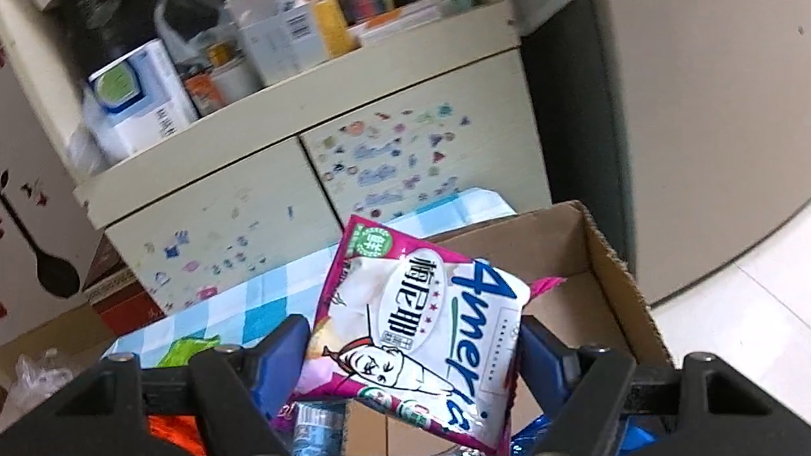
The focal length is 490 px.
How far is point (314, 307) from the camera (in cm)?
49.7
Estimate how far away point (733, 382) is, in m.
0.07
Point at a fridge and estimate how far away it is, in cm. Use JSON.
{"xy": [710, 64], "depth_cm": 47.7}
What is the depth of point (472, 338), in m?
0.12
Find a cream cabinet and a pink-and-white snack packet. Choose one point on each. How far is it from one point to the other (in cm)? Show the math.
Cream cabinet: pixel (306, 180), depth ≈ 53.8 cm
Pink-and-white snack packet: pixel (423, 339), depth ≈ 12.4 cm
Offset in the image plane ≈ 13.6 cm
Depth offset = 53.8 - 12.4 = 41.4 cm
Distance = sqrt(offset in the image plane^2 + depth offset^2) = sqrt(13.6^2 + 41.4^2) = 43.6 cm
